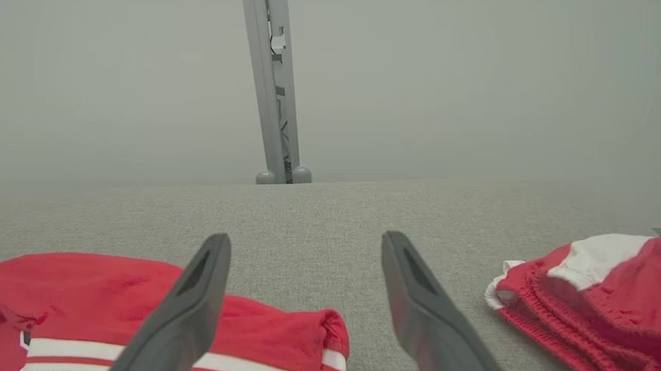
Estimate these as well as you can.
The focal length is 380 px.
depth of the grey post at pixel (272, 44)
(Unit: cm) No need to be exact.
66 cm
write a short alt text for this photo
two red and white pieces of fabric on a grey surface, seen between a gripper's fingers.
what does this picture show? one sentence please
a gripper's two dark fingers reach over a grey surface with red and white cloth on the left and right, and a grey metal post stands at the back against a plain pale background.
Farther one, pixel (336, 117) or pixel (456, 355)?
pixel (336, 117)
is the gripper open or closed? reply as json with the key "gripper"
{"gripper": "open"}
